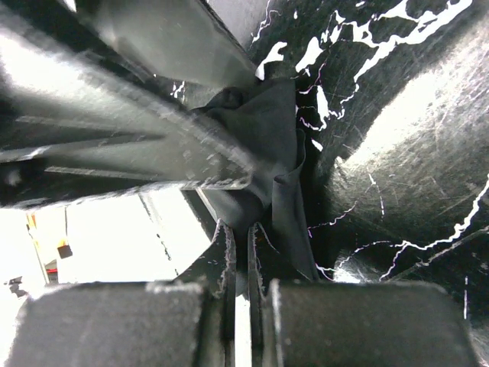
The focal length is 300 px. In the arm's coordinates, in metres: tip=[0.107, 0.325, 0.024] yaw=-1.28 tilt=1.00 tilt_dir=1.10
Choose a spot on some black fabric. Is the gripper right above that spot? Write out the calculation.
Black fabric: pixel (257, 115)
Going straight down, the gripper lands at: (264, 219)
Gap right in the picture ≈ 0.015 m, ignoring height (the point only appears left of the landing spot because of the viewpoint)
Gap up in the picture ≈ 0.053 m
Picture right, in the arm's axes = (cos(yaw), sin(yaw)) = (cos(-1.28), sin(-1.28)) = (0.287, -0.958)
Picture up, in the arm's axes = (-sin(yaw), cos(yaw)) = (0.958, 0.287)
Move = gap right × picture right + gap up × picture up = 0.015 × (0.287, -0.958) + 0.053 × (0.958, 0.287) = (0.055, 0.001) m
Goal = tip + move = (0.107, 0.325) + (0.055, 0.001) = (0.162, 0.326) m
Length of the move = √(0.055² + 0.001²) = 0.055 m
Lined up (within 0.02 m)? 0.055 ≥ 0.02, so no
